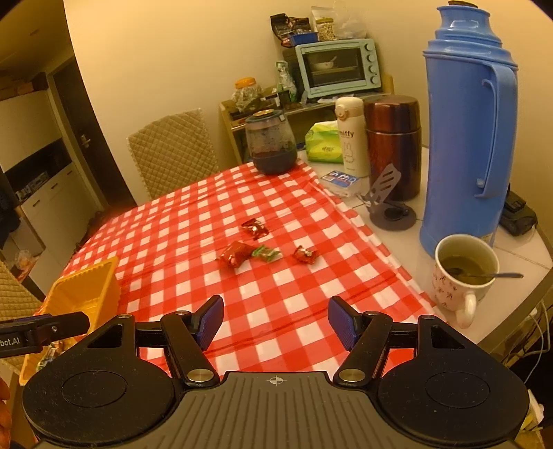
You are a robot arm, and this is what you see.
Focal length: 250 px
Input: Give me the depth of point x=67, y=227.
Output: Approximately 213.4 centimetres.
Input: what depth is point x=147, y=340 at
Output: Approximately 8.2 centimetres.
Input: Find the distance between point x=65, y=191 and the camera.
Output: Approximately 217.2 centimetres.
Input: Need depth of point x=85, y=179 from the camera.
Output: Approximately 258.2 centimetres.
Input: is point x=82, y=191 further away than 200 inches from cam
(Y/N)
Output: N.
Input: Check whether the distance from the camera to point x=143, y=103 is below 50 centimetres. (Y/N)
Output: N.
